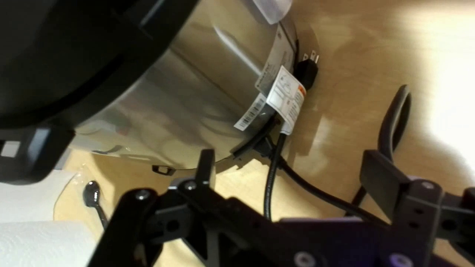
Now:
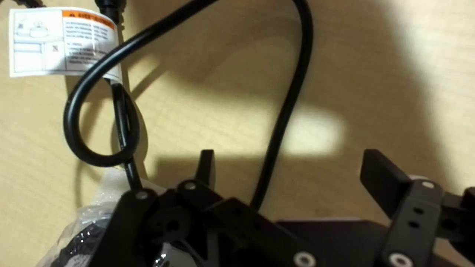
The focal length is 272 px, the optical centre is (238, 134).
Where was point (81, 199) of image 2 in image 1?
out of view
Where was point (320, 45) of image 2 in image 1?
out of view
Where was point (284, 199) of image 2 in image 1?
out of view
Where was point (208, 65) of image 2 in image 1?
hidden
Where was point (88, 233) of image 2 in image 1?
out of view
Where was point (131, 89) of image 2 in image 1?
hidden
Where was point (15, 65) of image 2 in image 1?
hidden
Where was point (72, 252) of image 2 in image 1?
out of view
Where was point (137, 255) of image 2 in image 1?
on the gripper
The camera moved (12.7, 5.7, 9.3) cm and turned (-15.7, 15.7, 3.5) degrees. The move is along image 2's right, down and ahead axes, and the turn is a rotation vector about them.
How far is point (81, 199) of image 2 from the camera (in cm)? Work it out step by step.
Match in image 1: out of view, so can't triangulate
Estimated depth ≈ 22.8 cm
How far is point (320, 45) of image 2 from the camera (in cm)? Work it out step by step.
Match in image 1: out of view, so can't triangulate
Estimated depth ≈ 19.2 cm
